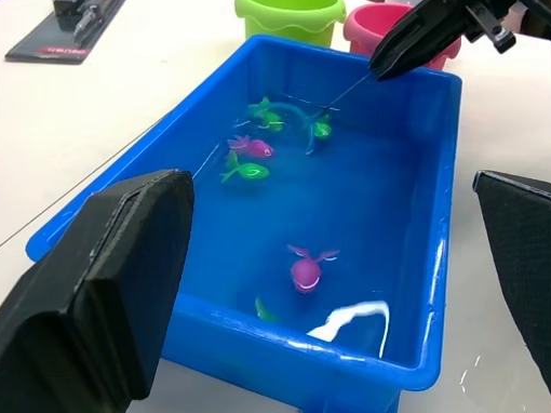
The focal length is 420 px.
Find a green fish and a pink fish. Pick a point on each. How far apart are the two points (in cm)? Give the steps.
Green fish: at (252, 172), depth: about 32.4 cm
Pink fish: at (256, 148), depth: about 34.2 cm
Gap in the image plane: about 2.1 cm
Depth gap = 34.2 - 32.4 = 1.8 cm
Distance = sqrt(gap in the image plane^2 + depth gap^2) = sqrt(2.1^2 + 1.8^2) = 2.8 cm
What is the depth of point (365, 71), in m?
0.341
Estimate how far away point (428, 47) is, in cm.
28.9
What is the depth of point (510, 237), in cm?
8.3
